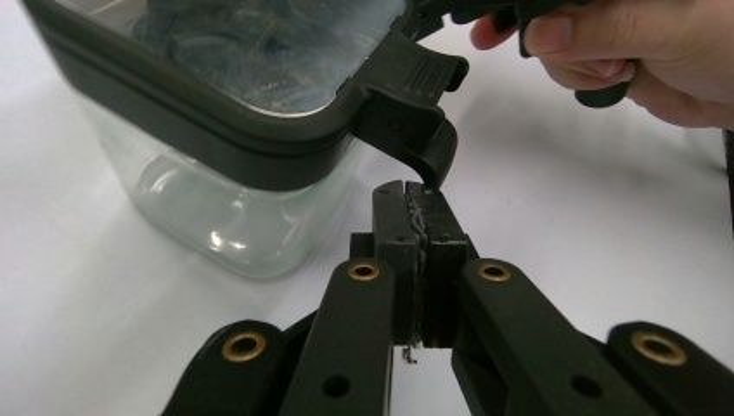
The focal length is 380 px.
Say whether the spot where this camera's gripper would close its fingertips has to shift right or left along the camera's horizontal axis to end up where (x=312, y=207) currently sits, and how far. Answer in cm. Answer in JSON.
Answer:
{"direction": "left", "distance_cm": 3.4}

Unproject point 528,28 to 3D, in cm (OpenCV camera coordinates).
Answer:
(6.0, -6.7, 13.9)

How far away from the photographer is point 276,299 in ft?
0.46

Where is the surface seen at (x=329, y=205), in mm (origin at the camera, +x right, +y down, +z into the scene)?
(-17, -1, 167)

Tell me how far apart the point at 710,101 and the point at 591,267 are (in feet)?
0.29

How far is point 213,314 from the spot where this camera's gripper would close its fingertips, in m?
0.08

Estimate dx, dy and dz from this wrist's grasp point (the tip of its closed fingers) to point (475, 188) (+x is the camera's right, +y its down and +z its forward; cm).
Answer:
(4.6, -1.2, 8.4)

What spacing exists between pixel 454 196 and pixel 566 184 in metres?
0.08

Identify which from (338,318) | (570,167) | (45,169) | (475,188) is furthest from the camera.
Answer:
(570,167)

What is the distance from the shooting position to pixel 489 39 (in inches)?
6.75

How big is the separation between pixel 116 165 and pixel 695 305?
28.6cm

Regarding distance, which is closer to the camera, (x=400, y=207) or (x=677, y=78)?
(x=400, y=207)

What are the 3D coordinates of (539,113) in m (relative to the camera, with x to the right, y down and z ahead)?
(0.111, -0.061, 0.242)

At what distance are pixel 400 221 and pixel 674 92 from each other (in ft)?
0.51

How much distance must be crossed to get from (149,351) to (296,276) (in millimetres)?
54

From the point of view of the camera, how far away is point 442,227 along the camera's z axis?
0.283ft

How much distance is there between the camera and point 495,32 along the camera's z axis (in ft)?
0.55

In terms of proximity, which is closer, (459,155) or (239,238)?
(239,238)

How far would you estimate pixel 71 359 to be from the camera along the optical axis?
0.12 meters

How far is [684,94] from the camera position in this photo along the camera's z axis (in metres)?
0.16

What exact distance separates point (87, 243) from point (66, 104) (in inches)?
2.61

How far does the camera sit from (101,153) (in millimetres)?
150

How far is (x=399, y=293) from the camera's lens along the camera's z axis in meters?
0.08

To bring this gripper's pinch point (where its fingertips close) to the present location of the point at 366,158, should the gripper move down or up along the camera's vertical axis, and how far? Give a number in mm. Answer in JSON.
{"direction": "up", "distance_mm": 26}

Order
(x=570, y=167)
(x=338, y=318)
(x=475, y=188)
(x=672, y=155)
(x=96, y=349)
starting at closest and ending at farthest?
(x=338, y=318)
(x=96, y=349)
(x=475, y=188)
(x=570, y=167)
(x=672, y=155)

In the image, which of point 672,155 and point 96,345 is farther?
point 672,155

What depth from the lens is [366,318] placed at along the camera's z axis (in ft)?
0.20
